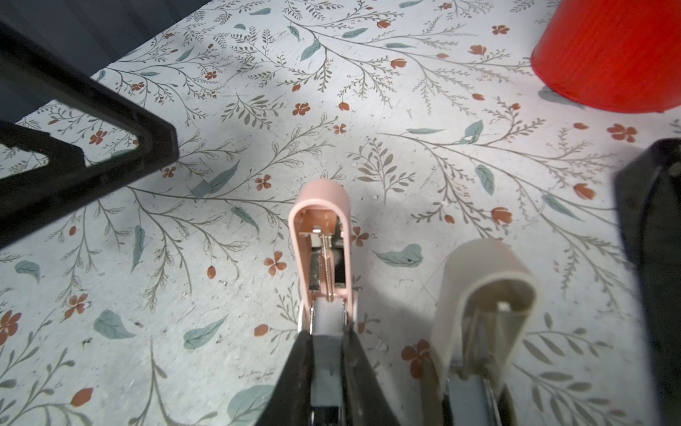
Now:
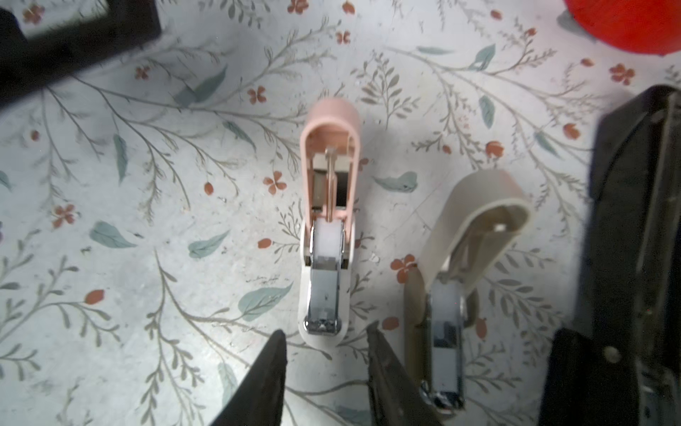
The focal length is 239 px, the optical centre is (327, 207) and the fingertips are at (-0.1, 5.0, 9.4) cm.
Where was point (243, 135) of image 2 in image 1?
[248, 218]
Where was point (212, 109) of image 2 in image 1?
[223, 198]
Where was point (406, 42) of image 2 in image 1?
[397, 127]
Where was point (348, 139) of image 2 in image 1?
[336, 217]
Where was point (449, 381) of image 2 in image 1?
out of view
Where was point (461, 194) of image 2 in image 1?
[454, 268]
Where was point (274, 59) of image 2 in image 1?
[280, 151]
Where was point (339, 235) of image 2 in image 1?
[341, 316]
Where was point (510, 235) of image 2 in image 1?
[523, 315]
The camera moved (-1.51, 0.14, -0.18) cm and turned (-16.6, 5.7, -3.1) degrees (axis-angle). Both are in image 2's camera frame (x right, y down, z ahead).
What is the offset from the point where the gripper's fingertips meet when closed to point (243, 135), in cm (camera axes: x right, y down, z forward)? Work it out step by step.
Same point in image 1: (248, 218)
Lens distortion: small
With the camera's turn undone = (248, 218) rotated by (16.6, -5.7, 3.1) degrees = (219, 141)
Disparity in x = 219 - 243 = -24 px
Pixels from centre = 219 - 327 = -108 px
Depth = (focal length * move right - pixels from centre * move ahead) / disparity = (239 * (-1.51) - (-108) * (-0.18)) / (-24) = (-360.89 - 19.44) / (-24) = -380.33 / (-24) = 15.8 cm
Right of the camera ≈ -5.6 cm
Down from the camera ≈ -4.5 cm
Offset = (right, down, depth) - fingertips = (-5.6, -4.5, 15.8) - (-0.1, 5.0, 9.4) = (-5.5, -9.5, 6.4) cm
Would the fingertips close on that exact spot? no
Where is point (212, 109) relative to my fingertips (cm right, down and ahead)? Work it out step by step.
Same point in image 1: (223, 198)
Lens distortion: small
With the camera's turn undone = (223, 198) rotated by (16.6, -5.7, 3.1) degrees = (188, 116)
Disparity in x = 188 - 212 = -24 px
Pixels from centre = 188 - 327 = -139 px
Depth = (focal length * move right - pixels from centre * move ahead) / disparity = (239 * (-1.51) - (-139) * (-0.18)) / (-24) = (-360.89 - 25.02) / (-24) = -385.91 / (-24) = 16.1 cm
Right of the camera ≈ -7.7 cm
Down from the camera ≈ -6.1 cm
Offset = (right, down, depth) - fingertips = (-7.7, -6.1, 16.1) - (-0.1, 5.0, 9.4) = (-7.6, -11.1, 6.7) cm
Would the fingertips close on that exact spot? no
